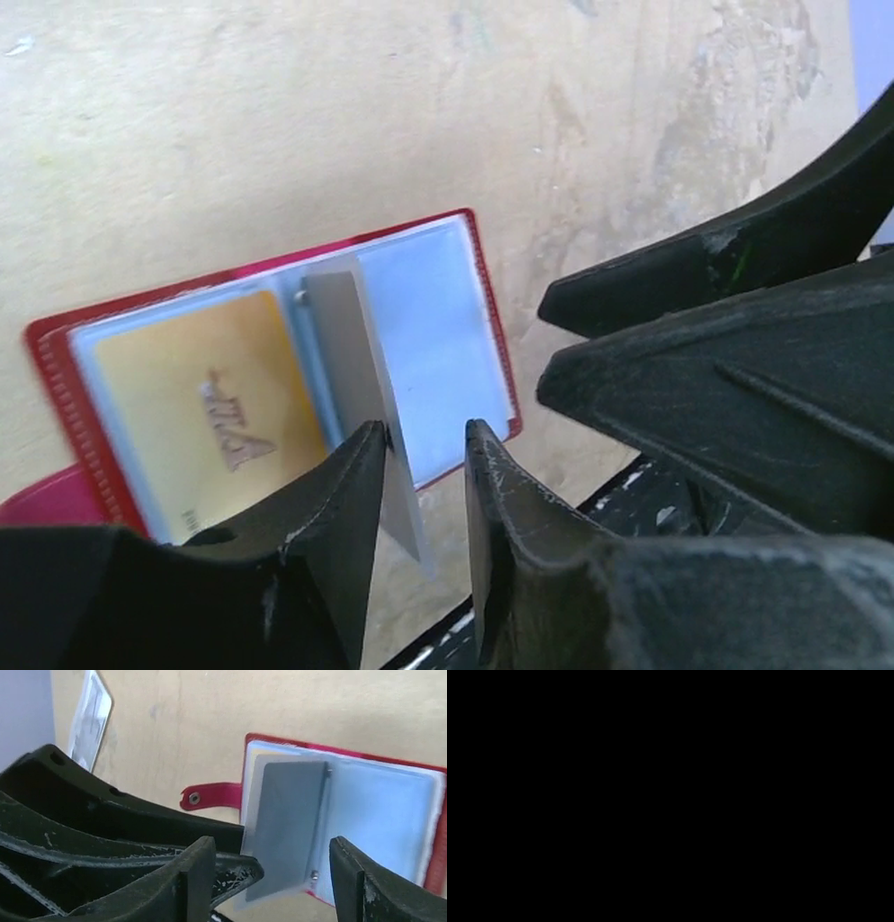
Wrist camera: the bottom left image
Along the tool axis, the holder at pixel (x=386, y=811) sits beyond the tool tip by 39 mm.
Relative to the end effector, the holder at pixel (x=386, y=811) falls on the right.
